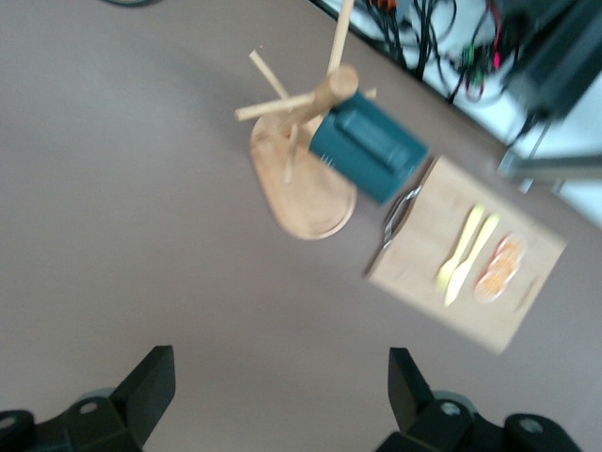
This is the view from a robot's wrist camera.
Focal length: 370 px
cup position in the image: (367,158)
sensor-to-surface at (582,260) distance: 74cm
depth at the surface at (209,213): 56cm
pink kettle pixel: Can't see any pink kettle
